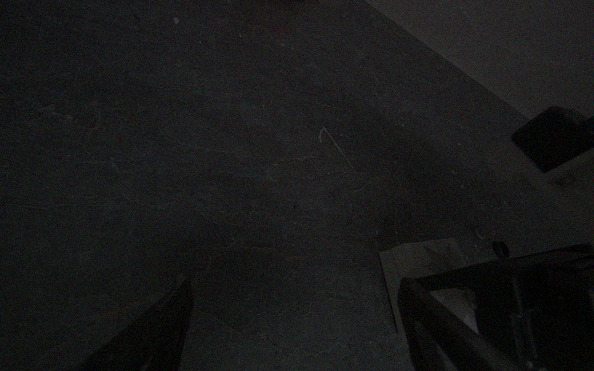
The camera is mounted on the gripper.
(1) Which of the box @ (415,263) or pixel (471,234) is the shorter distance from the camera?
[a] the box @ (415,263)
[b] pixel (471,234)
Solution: a
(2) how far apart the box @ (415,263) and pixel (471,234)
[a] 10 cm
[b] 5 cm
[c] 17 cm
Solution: c
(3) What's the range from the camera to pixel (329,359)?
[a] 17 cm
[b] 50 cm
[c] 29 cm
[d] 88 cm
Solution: a
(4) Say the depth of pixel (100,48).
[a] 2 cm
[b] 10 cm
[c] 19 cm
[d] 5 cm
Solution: c
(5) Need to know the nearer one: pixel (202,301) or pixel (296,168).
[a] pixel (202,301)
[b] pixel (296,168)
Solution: a
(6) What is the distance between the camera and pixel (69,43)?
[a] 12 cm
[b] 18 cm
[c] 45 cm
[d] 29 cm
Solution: b
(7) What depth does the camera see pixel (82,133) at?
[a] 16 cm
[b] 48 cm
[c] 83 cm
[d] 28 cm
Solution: a
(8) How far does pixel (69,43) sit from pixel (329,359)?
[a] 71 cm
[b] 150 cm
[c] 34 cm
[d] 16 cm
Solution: c
